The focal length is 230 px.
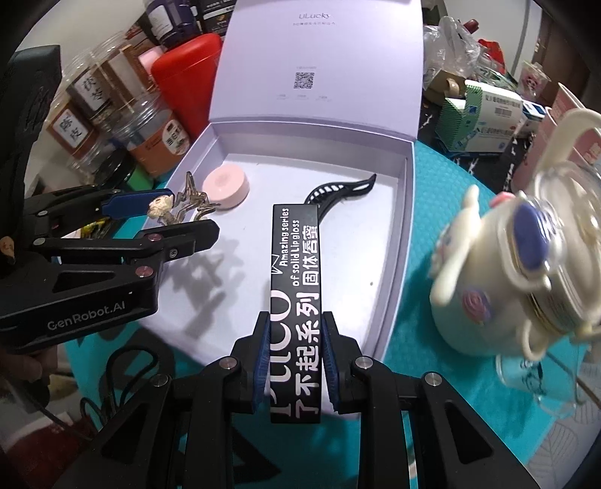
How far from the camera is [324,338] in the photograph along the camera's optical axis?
101 mm

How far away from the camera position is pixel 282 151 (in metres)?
0.243

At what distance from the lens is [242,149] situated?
256 mm

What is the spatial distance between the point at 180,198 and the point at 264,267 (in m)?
0.099

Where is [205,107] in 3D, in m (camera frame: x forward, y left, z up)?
(0.234, 0.115, 0.190)

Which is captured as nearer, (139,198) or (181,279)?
(139,198)

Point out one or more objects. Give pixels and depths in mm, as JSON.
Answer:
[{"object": "teal mat", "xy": [440, 196], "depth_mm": 204}, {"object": "black lip-gloss carton", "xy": [297, 286], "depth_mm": 113}]

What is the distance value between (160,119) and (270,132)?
0.485 ft

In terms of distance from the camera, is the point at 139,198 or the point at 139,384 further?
the point at 139,384

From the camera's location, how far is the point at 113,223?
0.285 metres

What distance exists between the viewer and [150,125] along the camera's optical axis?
209 millimetres

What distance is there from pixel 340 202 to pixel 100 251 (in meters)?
0.201

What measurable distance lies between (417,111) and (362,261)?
0.488ft

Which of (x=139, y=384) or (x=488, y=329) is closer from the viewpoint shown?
(x=488, y=329)

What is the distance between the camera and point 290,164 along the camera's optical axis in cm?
24.7

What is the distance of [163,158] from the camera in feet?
0.824

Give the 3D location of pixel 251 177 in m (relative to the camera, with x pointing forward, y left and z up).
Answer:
(0.250, 0.051, 0.090)

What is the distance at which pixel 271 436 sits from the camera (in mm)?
156
